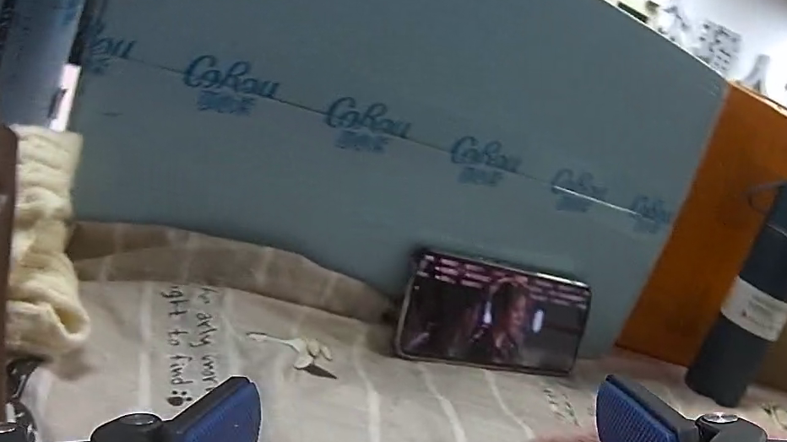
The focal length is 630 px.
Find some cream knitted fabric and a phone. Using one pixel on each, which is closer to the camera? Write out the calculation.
Cream knitted fabric: at (46, 320), depth ≈ 23.6 cm
Phone: at (469, 308), depth ≈ 43.6 cm
Depths: 23.6 < 43.6
Answer: cream knitted fabric
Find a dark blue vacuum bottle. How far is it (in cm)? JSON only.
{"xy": [755, 312], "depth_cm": 53.2}
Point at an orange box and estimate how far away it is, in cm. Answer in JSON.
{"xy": [759, 144], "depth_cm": 53.4}
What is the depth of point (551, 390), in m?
0.443
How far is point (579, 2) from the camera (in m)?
0.405
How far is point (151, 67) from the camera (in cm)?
31.1
